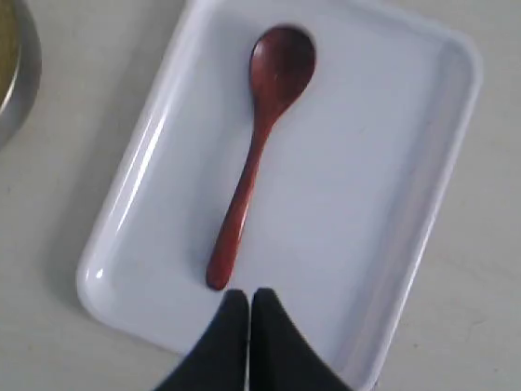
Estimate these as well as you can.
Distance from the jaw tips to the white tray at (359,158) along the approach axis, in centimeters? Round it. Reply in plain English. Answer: The approach-axis offset between the TCP and the white tray at (359,158) is 20 centimeters.
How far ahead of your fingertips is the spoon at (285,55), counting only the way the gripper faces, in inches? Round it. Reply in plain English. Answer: Measured along the approach axis, the fingertips are short of the spoon at (285,55) by 8 inches.
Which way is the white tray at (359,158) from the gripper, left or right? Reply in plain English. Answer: The white tray at (359,158) lies to the gripper's right.
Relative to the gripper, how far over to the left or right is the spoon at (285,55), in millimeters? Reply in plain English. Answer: The sideways correction needed to align the end effector with the spoon at (285,55) is 23 millimeters right.
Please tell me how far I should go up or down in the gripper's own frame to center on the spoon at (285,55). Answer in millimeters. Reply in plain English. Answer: The up/down move of the end effector in its own frame that lines it up with the spoon at (285,55) is 58 millimeters up.
